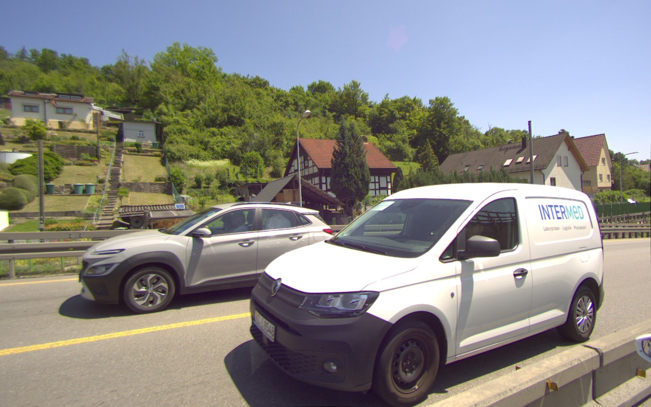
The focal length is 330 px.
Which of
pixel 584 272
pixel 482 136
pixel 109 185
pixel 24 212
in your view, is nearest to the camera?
pixel 584 272

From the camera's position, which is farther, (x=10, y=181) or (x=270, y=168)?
(x=270, y=168)

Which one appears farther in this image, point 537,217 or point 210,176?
point 210,176

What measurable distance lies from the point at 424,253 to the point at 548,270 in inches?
55.3

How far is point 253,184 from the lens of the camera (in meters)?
34.3

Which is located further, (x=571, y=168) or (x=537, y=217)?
(x=571, y=168)

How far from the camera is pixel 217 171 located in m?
39.9

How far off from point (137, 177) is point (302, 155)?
17.4 meters

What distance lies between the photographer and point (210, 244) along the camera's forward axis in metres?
5.07

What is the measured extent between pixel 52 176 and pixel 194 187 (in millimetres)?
12635

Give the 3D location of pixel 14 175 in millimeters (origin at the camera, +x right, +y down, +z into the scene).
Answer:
(-23814, -2253, 25362)

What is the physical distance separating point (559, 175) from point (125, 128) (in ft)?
201

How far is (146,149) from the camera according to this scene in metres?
47.3

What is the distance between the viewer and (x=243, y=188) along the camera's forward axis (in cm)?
3431

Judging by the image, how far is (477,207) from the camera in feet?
16.2

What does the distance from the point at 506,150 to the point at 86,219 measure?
49.8 meters

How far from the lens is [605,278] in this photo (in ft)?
13.8

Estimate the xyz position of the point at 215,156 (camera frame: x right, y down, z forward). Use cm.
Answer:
(-1625, -685, 4839)

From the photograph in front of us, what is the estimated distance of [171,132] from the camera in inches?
1980

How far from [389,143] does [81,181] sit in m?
53.7

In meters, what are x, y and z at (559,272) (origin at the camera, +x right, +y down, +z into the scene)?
(2.53, 0.70, 3.64)

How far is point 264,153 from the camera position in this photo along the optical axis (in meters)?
51.1

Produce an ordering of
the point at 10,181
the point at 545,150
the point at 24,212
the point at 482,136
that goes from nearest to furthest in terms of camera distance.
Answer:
1. the point at 24,212
2. the point at 10,181
3. the point at 545,150
4. the point at 482,136
